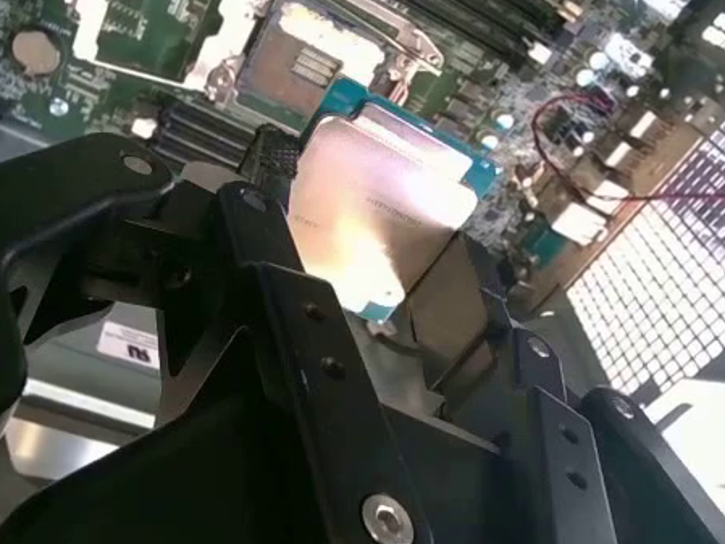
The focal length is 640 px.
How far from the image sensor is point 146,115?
0.925ft

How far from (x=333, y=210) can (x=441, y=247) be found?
28 mm

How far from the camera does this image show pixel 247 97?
295 millimetres

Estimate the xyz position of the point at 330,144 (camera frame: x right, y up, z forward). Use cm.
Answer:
(-0.7, 2.7, 13.5)

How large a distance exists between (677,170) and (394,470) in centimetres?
27.2

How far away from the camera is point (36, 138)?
0.298 meters

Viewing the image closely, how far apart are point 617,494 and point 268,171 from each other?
0.277 ft

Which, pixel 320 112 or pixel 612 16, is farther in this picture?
pixel 612 16

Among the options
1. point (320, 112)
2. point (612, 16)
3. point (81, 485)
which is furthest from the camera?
point (612, 16)

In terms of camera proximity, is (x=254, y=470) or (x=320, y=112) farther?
(x=320, y=112)

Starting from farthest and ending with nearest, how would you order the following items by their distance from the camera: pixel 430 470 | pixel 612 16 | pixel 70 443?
pixel 612 16 → pixel 70 443 → pixel 430 470

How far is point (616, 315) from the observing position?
0.298 metres

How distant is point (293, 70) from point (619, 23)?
150 mm

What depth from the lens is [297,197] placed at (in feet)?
0.462

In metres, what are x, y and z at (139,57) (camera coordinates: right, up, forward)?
(-0.101, 0.098, 0.282)

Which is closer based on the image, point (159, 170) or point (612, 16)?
point (159, 170)

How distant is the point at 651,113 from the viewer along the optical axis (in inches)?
11.79

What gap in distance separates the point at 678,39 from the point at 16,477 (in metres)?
0.318

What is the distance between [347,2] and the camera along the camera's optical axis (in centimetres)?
27.1

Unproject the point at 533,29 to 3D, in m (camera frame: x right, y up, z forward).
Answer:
(0.076, 0.108, 0.280)

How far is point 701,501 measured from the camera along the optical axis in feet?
0.324

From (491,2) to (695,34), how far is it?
9.5 centimetres

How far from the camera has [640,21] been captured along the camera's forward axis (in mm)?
287
